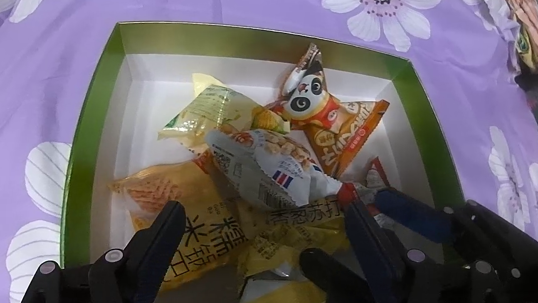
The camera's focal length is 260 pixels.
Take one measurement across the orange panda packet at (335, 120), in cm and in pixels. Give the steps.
Actual size: about 8.5 cm
Endpoints: (285, 81), (364, 143)
Apparent size = sqrt((364 - 285)^2 + (143 - 81)^2) = 100 px
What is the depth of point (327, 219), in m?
0.160
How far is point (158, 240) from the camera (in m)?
0.082
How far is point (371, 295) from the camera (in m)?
0.078
